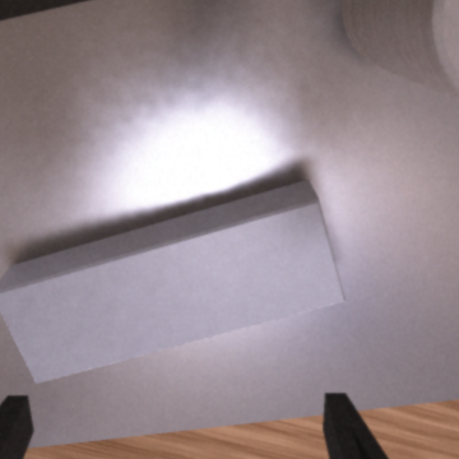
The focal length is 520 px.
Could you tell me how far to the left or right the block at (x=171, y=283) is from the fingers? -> Left 6 mm
